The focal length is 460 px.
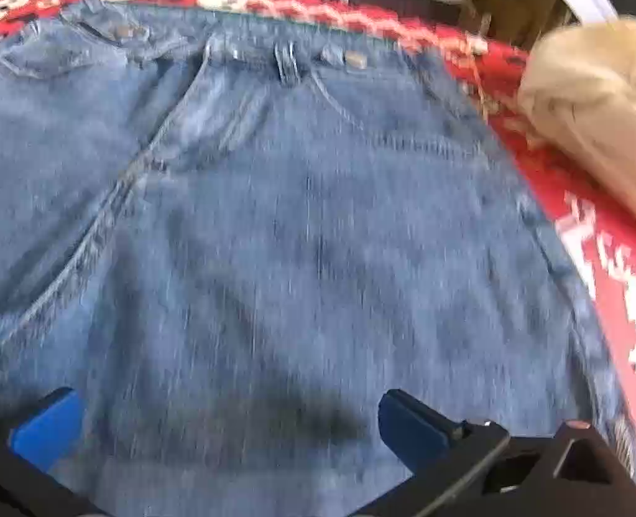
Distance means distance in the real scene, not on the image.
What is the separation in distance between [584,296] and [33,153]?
31.3cm

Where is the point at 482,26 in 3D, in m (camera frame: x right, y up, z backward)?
(0.542, 0.712, -1.247)

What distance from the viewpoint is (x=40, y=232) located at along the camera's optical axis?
0.18 m

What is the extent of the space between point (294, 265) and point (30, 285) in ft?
0.38

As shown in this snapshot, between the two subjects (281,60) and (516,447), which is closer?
(516,447)

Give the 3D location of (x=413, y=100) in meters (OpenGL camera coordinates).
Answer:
(0.069, 0.109, -0.304)

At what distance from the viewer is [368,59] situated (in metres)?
0.33

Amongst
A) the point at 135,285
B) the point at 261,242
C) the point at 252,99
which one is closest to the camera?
the point at 135,285

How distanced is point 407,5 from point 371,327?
158.4 centimetres

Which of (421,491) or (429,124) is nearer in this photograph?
(421,491)

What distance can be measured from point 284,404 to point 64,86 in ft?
0.82

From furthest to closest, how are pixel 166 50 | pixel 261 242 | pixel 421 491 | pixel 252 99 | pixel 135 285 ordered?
1. pixel 166 50
2. pixel 252 99
3. pixel 261 242
4. pixel 135 285
5. pixel 421 491

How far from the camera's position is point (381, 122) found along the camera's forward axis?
0.28 metres

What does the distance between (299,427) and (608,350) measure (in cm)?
16.5

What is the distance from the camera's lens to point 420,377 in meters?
0.18

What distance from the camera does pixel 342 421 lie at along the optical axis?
162 mm

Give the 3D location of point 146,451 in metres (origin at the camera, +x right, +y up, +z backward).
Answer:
(-0.056, -0.065, -0.138)

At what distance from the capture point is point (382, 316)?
0.19 meters

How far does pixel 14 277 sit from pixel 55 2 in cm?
39.5

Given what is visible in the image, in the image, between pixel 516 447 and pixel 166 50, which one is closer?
pixel 516 447

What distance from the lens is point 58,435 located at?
9.5 cm

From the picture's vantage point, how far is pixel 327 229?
21.6 cm

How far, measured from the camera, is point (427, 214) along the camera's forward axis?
0.772ft
